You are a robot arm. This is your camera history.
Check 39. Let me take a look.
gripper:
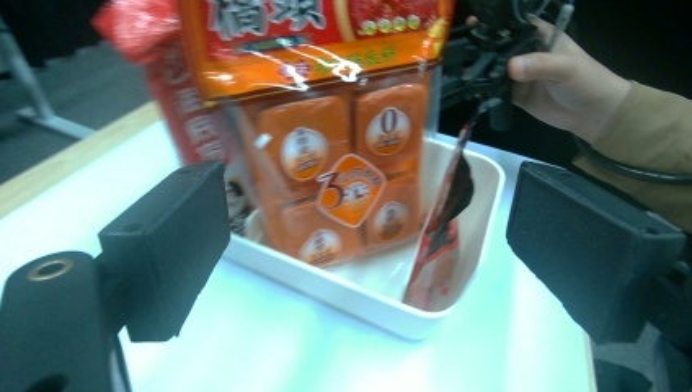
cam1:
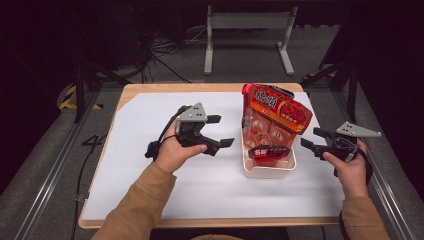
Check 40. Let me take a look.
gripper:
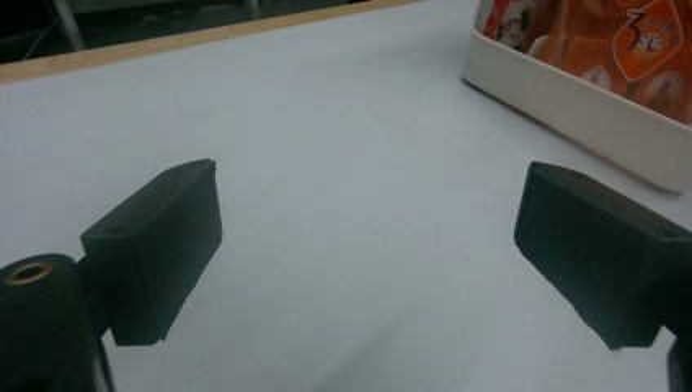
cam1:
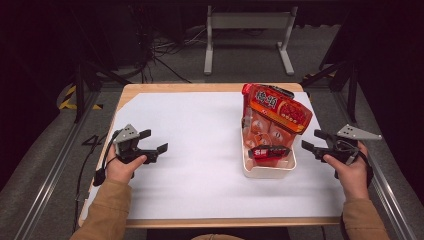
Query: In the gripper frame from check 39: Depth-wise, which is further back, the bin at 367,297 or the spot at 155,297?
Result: The bin at 367,297
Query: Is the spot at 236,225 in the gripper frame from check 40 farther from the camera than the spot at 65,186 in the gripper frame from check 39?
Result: No
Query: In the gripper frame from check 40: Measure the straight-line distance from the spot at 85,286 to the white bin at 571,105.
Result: Approx. 331 mm
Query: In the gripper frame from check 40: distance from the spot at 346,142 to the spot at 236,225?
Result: Approx. 108 mm
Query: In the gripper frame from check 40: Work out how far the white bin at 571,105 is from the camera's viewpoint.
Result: Approx. 284 mm
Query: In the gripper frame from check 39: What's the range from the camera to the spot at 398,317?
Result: Approx. 242 mm
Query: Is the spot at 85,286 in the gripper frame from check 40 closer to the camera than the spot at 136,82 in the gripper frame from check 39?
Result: Yes
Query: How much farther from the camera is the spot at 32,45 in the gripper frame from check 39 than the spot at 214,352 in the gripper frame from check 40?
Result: 1617 mm
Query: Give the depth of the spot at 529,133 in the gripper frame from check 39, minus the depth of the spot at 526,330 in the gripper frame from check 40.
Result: 304 mm
